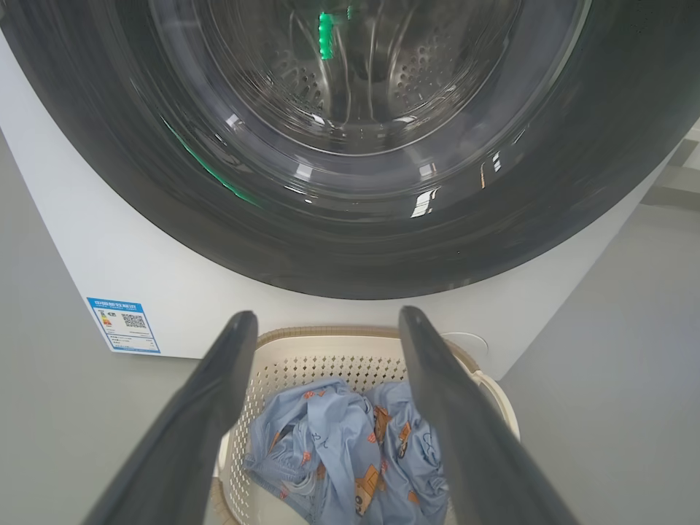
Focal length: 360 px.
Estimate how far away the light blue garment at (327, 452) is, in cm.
39.2
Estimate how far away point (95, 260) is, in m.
0.381
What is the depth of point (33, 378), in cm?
47.5
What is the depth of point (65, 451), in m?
0.415
